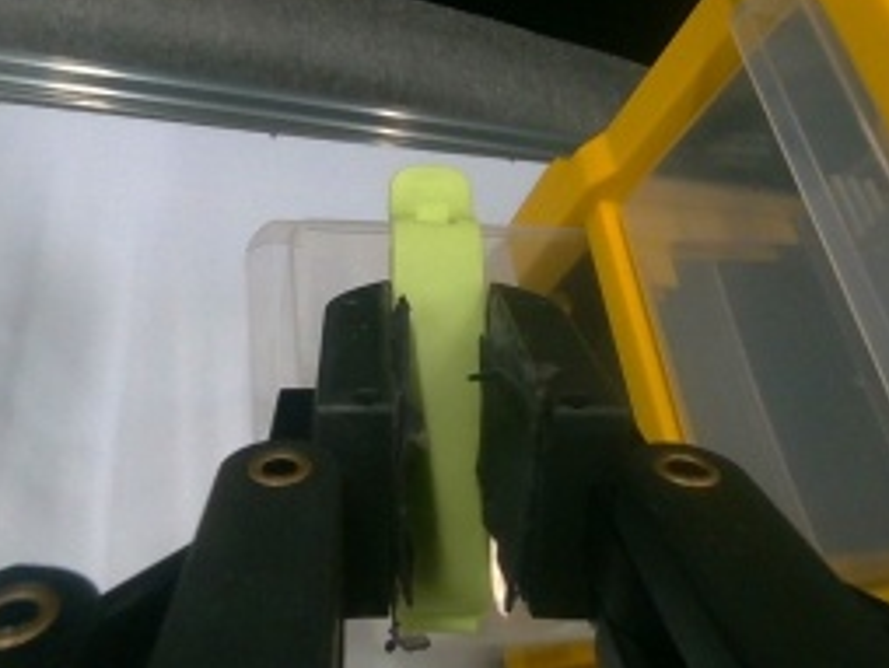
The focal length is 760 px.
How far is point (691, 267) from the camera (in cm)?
19.5
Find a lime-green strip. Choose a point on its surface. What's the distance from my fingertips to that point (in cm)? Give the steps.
Where the fingertips would meet: at (422, 369), depth ≈ 11.2 cm
Lime-green strip: at (439, 278), depth ≈ 9.4 cm
Ahead = object depth − fingertip depth = 9.4 − 11.2 = -1.8 cm
Right of the fingertips ≈ 0.1 cm
Down from the fingertips ≈ -1.3 cm
Distance = √(ahead² + right² + down²) = √((-1.8)² + 0.1² + (-1.3)²) = 2.2 cm
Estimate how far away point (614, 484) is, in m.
0.072
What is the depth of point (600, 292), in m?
0.243
